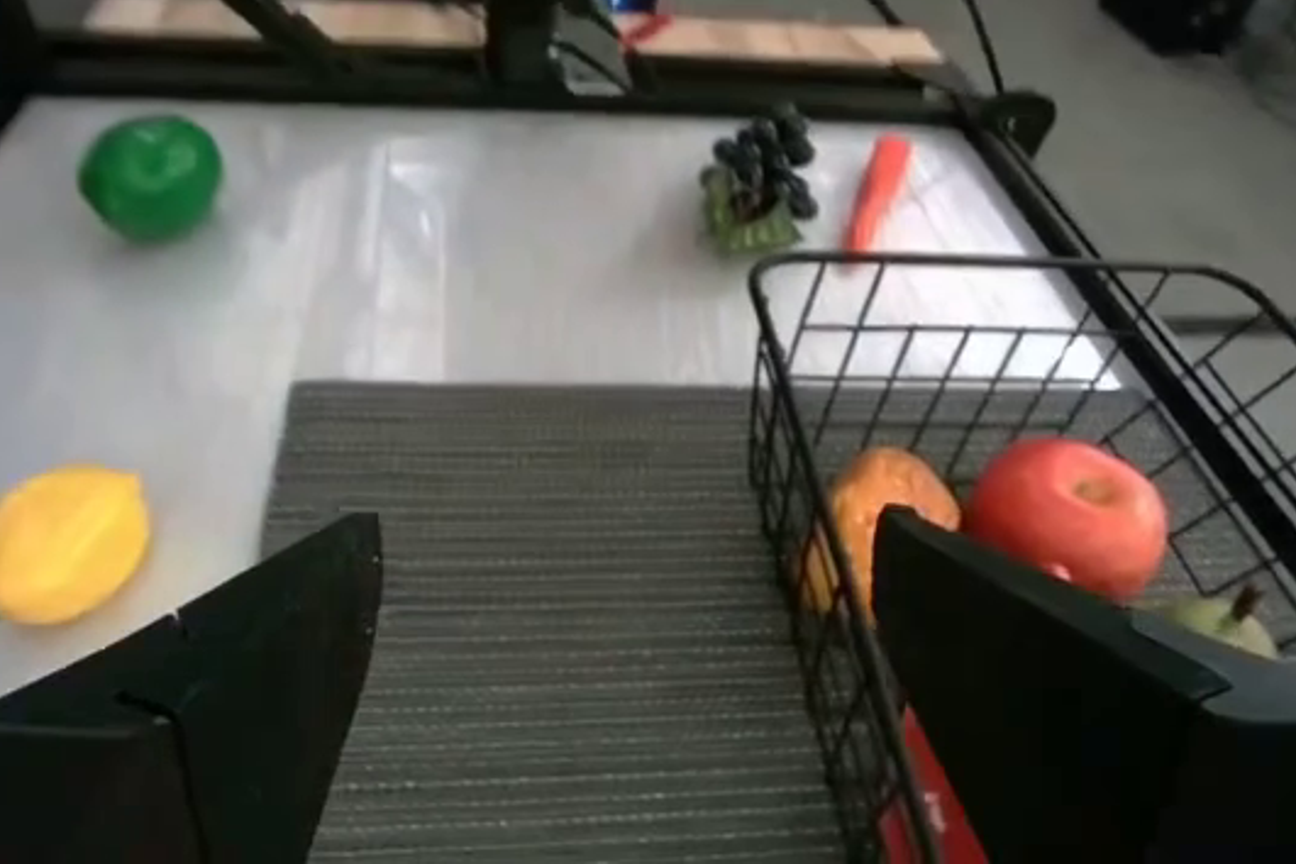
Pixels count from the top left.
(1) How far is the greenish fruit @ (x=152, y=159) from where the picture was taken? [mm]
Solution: Somewhere near 445 mm.
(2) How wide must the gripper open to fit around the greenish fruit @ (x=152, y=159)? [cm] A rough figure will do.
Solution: My estimate is 8 cm.
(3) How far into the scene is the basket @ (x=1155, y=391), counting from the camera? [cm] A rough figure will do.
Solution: Around 46 cm.
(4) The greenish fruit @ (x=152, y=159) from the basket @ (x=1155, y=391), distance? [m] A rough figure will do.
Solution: Just about 0.60 m.
